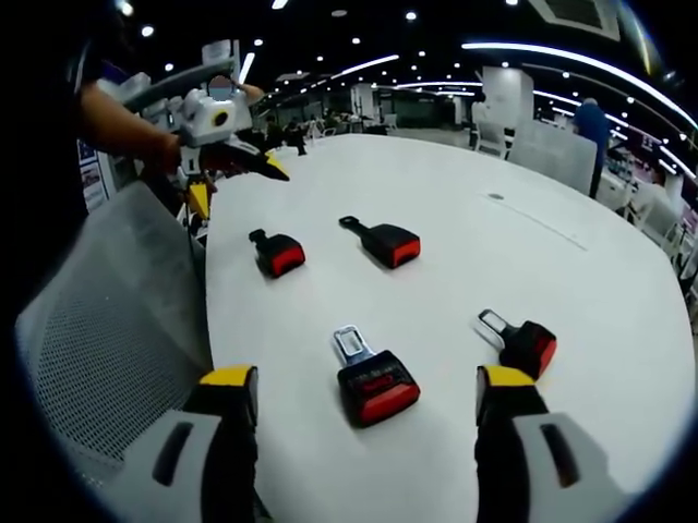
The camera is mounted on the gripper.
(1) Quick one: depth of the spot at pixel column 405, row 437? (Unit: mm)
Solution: approx. 127 mm
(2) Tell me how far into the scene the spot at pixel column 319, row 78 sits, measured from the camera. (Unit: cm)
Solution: approx. 465.0 cm
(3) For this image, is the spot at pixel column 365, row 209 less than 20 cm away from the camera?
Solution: no
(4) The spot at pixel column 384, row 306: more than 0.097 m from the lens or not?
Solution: yes
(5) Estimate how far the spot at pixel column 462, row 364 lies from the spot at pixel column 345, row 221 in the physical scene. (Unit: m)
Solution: approx. 0.282 m
